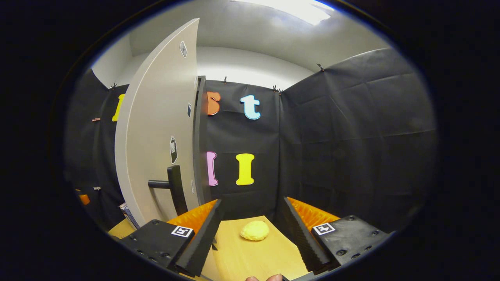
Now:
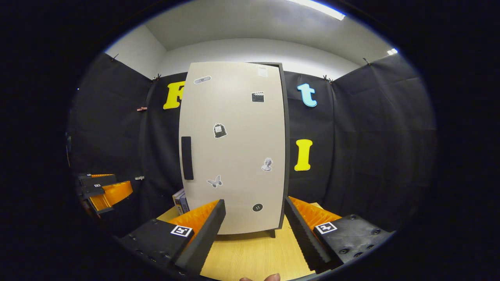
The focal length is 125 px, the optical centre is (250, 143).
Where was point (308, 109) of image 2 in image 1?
[250, 121]
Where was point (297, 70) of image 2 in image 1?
[244, 80]
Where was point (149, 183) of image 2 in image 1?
[105, 194]
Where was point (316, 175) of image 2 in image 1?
[261, 189]
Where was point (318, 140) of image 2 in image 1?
[261, 153]
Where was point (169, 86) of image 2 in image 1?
[120, 97]
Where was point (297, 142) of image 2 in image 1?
[237, 156]
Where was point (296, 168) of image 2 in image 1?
[238, 182]
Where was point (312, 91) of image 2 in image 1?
[257, 103]
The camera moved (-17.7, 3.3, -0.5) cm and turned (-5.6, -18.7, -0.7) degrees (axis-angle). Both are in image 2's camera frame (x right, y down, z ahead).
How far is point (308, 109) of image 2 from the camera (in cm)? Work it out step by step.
In image 1: (250, 121)
Lens distortion: too large to triangulate
Depth ≈ 99.5 cm
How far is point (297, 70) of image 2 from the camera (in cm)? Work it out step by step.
In image 1: (244, 80)
Lens distortion: too large to triangulate
Depth ≈ 101.2 cm
